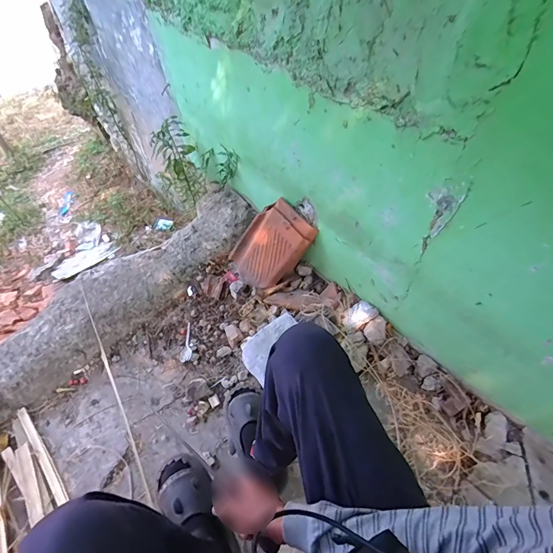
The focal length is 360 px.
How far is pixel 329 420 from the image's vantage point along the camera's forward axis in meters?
0.54

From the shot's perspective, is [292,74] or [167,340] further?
[167,340]

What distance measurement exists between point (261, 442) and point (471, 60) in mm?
798

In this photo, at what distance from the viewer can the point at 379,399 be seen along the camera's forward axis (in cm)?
102.7

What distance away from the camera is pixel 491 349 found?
0.88 meters

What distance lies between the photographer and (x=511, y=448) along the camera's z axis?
0.92 metres

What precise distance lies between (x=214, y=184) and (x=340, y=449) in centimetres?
125.0

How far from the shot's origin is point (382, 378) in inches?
42.46

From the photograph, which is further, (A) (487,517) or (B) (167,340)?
(B) (167,340)

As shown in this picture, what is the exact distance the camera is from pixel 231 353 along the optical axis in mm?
1169

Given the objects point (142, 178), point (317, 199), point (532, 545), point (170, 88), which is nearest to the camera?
point (532, 545)

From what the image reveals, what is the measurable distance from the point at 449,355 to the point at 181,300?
89.1 centimetres

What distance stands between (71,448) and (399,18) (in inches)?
50.69

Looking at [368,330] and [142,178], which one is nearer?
[368,330]

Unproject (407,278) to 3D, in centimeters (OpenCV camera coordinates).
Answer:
(35.3, 0.6, 98.0)

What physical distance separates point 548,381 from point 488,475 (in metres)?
0.28

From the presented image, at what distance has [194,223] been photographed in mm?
1454

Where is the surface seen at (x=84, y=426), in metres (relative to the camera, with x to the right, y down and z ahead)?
(-0.559, 0.435, 1.058)

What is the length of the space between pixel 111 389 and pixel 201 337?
30.9 centimetres

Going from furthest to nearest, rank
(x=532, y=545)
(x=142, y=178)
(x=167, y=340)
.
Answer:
(x=142, y=178) → (x=167, y=340) → (x=532, y=545)

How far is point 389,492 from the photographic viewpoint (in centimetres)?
51.6

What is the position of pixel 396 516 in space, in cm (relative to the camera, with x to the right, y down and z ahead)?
(15.8, 31.7, 48.0)

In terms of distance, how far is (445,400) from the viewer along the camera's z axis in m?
1.01
